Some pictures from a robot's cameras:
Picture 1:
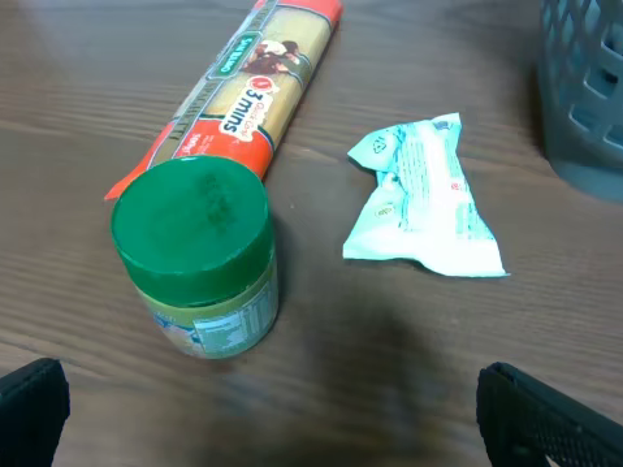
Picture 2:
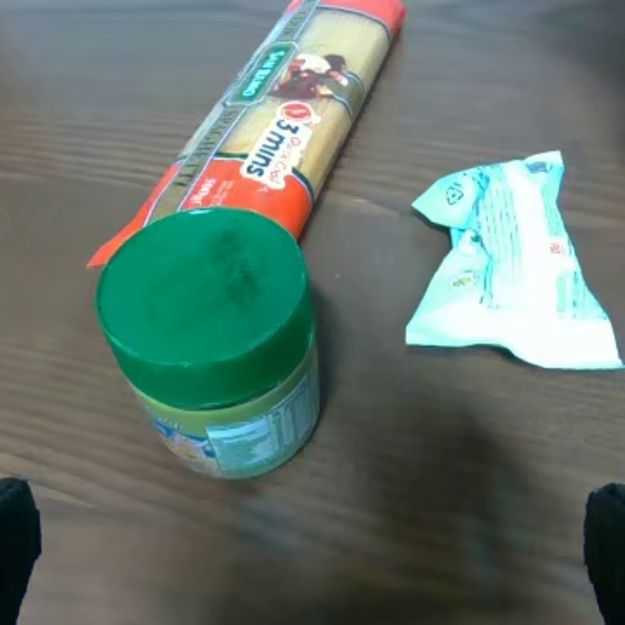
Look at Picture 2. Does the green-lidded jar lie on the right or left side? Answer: left
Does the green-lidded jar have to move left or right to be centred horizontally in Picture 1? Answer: right
